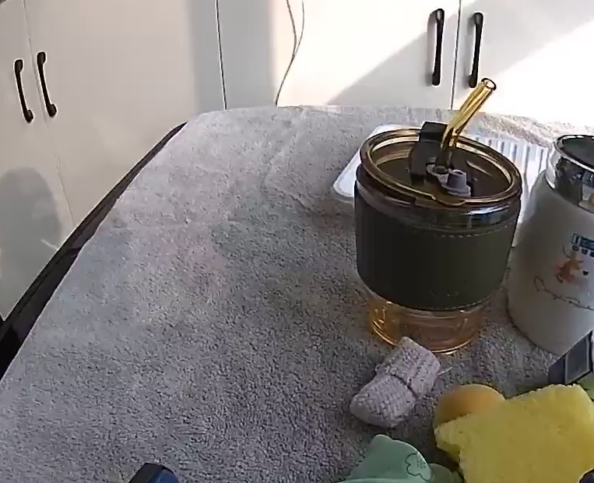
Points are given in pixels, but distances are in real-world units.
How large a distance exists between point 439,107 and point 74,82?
2.181 ft

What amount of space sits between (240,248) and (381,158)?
0.17 meters

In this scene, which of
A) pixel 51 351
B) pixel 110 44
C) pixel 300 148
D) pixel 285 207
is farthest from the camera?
pixel 110 44

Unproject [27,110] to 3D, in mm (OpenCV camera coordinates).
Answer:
(-551, -288, 846)

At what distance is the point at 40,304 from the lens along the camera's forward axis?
0.36 meters

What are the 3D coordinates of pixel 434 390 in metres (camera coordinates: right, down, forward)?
(0.076, 0.082, 0.249)

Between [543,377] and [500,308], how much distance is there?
0.207ft

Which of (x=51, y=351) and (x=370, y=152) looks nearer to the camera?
(x=370, y=152)

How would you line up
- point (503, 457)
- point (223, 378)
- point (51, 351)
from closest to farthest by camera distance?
1. point (503, 457)
2. point (223, 378)
3. point (51, 351)

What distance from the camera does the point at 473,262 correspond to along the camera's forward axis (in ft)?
0.74

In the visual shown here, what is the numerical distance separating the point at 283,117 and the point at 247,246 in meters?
0.35

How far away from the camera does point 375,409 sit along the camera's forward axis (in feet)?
0.72

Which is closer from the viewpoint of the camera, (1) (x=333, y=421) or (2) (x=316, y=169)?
(1) (x=333, y=421)

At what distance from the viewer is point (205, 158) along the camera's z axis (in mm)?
564

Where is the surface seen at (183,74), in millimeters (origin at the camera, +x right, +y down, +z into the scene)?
(-204, -296, 795)

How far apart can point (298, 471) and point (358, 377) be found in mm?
70

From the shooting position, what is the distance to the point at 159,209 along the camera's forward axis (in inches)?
18.23

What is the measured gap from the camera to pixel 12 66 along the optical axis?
0.80m

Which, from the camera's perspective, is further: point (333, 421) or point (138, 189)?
point (138, 189)

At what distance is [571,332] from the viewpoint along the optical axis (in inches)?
9.75

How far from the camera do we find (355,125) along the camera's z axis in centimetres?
63.1

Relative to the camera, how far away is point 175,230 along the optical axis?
0.42 meters

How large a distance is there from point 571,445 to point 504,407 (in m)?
0.03
